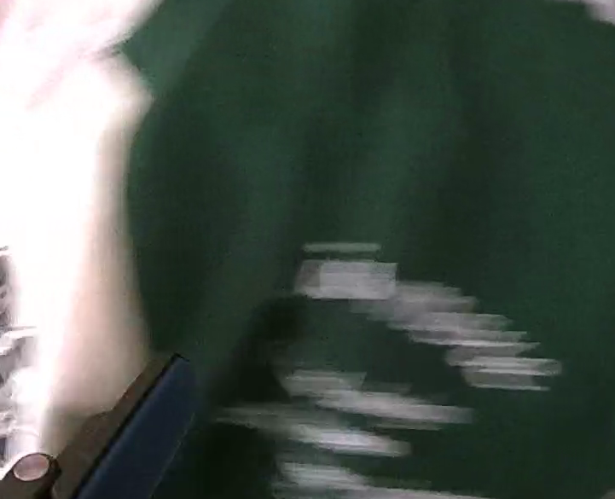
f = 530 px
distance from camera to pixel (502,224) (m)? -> 0.138 metres
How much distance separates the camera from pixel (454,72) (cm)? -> 14.5 centimetres
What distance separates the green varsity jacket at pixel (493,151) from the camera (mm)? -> 140 millimetres
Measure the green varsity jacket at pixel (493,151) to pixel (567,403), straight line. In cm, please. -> 7.5 centimetres
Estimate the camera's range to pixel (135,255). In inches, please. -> 7.2 inches
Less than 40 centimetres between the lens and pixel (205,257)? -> yes
